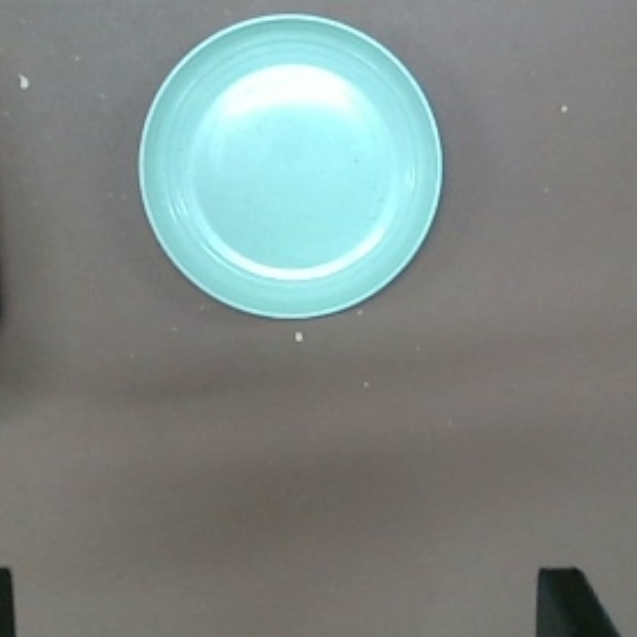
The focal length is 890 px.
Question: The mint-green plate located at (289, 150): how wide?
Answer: 19.9 cm.

